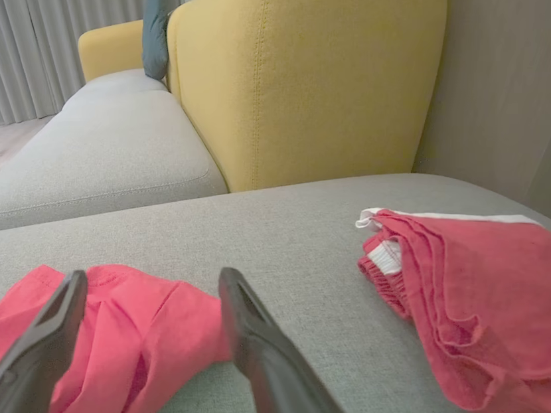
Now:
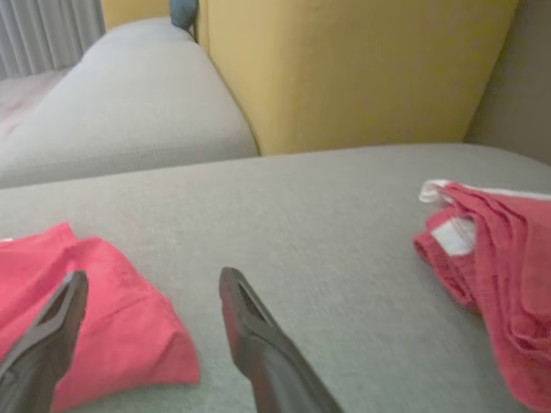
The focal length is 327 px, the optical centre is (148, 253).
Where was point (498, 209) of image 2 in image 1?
[419, 230]
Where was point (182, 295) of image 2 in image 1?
hidden
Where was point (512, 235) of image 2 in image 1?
[432, 252]
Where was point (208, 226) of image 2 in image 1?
[175, 259]
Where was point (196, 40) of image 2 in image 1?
[168, 89]
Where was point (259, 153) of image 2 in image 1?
[228, 190]
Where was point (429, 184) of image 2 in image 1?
[365, 212]
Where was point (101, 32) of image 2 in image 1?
[81, 83]
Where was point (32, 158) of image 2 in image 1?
[13, 202]
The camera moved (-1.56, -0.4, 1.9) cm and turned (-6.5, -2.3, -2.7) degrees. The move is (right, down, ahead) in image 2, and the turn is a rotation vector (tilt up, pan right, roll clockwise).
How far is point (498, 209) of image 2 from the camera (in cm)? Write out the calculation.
Same point in image 1: (419, 230)
Lens distortion: too large to triangulate
Estimated depth ≈ 17.4 cm
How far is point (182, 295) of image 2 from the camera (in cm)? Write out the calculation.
Same point in image 1: hidden, so can't triangulate
Estimated depth ≈ 24.7 cm
